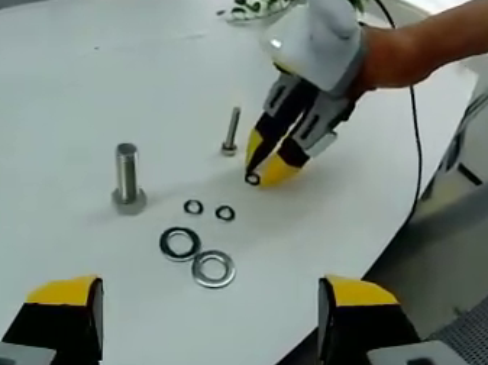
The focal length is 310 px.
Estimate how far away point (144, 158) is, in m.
0.344
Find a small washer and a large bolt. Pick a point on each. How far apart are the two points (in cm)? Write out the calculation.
Small washer: pixel (210, 255), depth: about 25.6 cm
Large bolt: pixel (126, 194), depth: about 27.2 cm
Gap across the image: about 9.2 cm
Depth gap = 27.2 - 25.6 = 1.6 cm
Total distance = sqrt(gap across the image^2 + depth gap^2) = sqrt(9.2^2 + 1.6^2) = 9.3 cm
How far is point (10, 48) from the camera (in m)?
0.561
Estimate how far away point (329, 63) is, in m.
0.219
